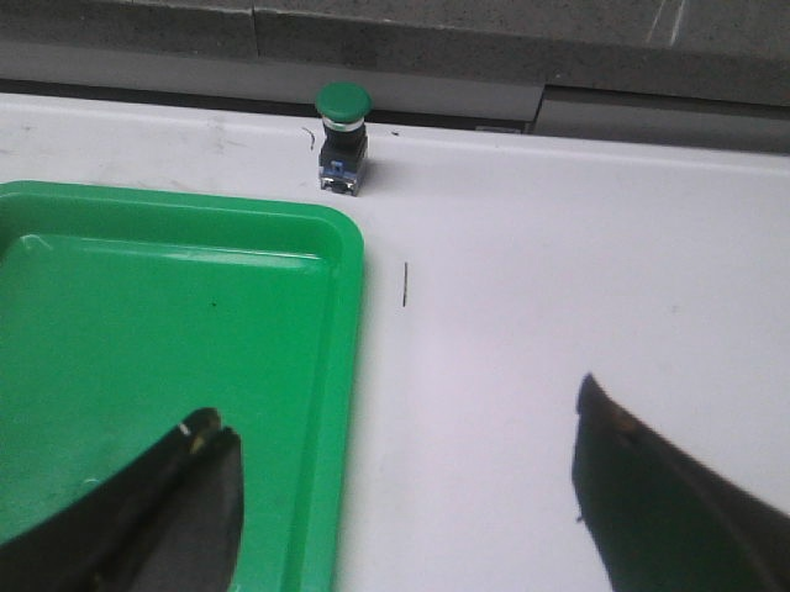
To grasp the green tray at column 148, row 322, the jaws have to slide left.
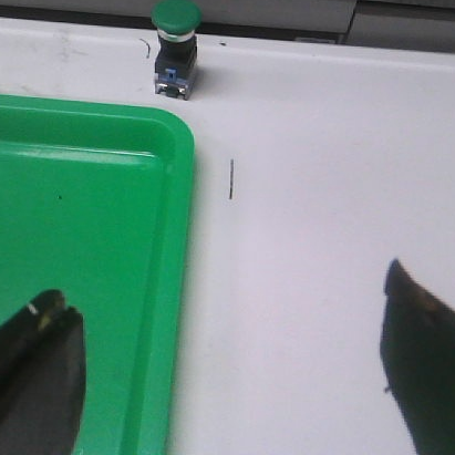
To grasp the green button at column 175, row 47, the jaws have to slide left.
